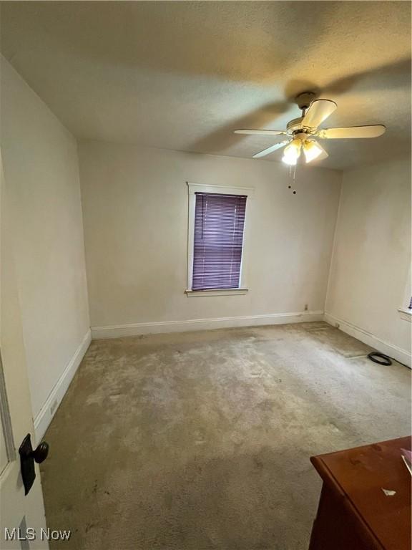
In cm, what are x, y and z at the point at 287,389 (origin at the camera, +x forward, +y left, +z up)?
(240, -83, -116)

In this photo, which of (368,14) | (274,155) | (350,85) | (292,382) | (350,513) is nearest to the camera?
(350,513)

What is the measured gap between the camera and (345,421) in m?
2.02

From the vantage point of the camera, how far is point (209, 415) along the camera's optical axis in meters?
2.04

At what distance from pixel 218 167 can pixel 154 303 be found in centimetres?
209

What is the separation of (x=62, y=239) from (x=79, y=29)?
1.61 metres

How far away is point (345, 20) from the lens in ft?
3.60

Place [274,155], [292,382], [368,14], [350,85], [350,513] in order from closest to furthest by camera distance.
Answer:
1. [350,513]
2. [368,14]
3. [350,85]
4. [292,382]
5. [274,155]

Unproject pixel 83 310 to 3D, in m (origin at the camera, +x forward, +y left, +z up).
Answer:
(2.94, 1.52, -0.44)

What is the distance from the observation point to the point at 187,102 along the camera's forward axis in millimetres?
1831

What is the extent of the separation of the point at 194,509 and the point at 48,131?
115 inches

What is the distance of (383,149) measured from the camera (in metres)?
2.73

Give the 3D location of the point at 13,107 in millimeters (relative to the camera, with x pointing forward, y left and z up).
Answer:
(1501, 1223, 1064)

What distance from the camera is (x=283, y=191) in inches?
140

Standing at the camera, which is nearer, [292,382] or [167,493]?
[167,493]

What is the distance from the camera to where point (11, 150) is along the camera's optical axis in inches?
58.0

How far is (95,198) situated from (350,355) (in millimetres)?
3808

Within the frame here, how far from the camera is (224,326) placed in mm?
3756

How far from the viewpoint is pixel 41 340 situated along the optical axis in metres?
1.83

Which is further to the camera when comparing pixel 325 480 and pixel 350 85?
pixel 350 85

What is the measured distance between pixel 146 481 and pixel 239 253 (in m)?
2.80

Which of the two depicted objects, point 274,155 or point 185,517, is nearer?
point 185,517

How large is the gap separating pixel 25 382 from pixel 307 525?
1.64m
